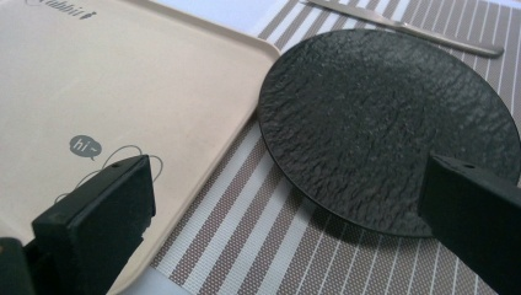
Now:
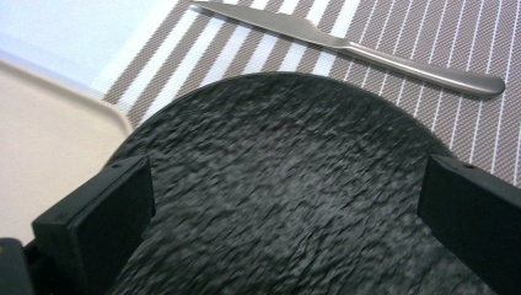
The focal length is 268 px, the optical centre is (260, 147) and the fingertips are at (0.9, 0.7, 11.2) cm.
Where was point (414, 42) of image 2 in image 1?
[445, 25]
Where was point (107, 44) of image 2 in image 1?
[250, 16]
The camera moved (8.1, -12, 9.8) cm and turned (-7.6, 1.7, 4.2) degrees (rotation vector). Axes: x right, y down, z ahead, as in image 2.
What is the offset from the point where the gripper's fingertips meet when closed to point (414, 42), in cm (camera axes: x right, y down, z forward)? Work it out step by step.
In image 1: (445, 25)
Lens distortion: small
With the camera's turn undone = (445, 25) rotated by (7.6, -1.7, -4.2) degrees = (436, -32)
Shift in y = -32 − 42 = -74 px
Pixels from centre = -32 − 147 = -179 px
Depth = (focal length × move down − pixels from centre × move ahead) / shift = (268 × (-12) − (-179) × 9.8) / (-74) = (-3216 − (-1754.2)) / (-74) = -1461.8 / (-74) = 19.8 cm
Right of the camera ≈ 11.5 cm
Down from the camera ≈ -7.9 cm
From the fingertips = (right, down, depth) − fingertips = (11.5, -7.9, 19.8) − (0.9, 0.7, 11.2) = (10.6, -8.6, 8.6) cm
Between the fingers? no
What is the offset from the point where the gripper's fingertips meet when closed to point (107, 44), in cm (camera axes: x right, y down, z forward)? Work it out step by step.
In image 1: (250, 16)
Lens distortion: small
With the camera's turn undone = (250, 16) rotated by (7.6, -1.7, -4.2) degrees = (229, -30)
Shift in x = 229 − 107 = 122 px
Pixels from centre = 229 − 260 = -31 px
Depth = (focal length × move right − pixels from centre × move ahead) / shift = (268 × 8.1 − (-31) × 9.8) / 122 = (2170.8 − (-303.8)) / 122 = 2474.6 / 122 = 20.3 cm
Right of the camera = (x − centre x) × depth / focal length = (107 − 260) × 20.3 / 268 = -11.6 cm
Down from the camera = (y − centre y) × depth / focal length = (44 − 147) × 20.3 / 268 = -7.8 cm
From the fingertips = (right, down, depth) − fingertips = (-11.6, -7.8, 20.3) − (0.9, 0.7, 11.2) = (-12.5, -8.5, 9.1) cm
Between the fingers? no
